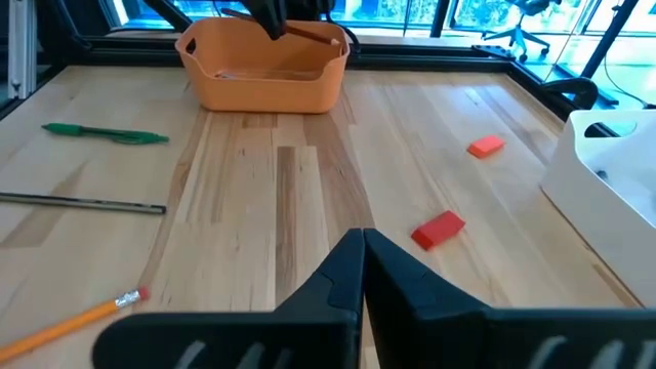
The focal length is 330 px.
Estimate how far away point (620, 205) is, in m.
0.264
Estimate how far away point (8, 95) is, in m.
0.417
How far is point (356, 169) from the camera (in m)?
0.359
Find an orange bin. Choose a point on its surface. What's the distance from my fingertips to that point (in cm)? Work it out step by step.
Where the fingertips would meet: pixel (365, 241), depth ≈ 10.9 cm
Orange bin: pixel (229, 45), depth ≈ 48.1 cm
Forward = object depth - fingertip depth = 48.1 - 10.9 = 37.2 cm
Right of the fingertips ≈ -16.2 cm
Down from the fingertips ≈ -22.0 cm
Distance = √(forward² + right² + down²) = √(37.2² + (-16.2)² + (-22.0)²) = 46.2 cm
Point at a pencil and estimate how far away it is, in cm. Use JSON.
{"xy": [108, 308], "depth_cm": 22.2}
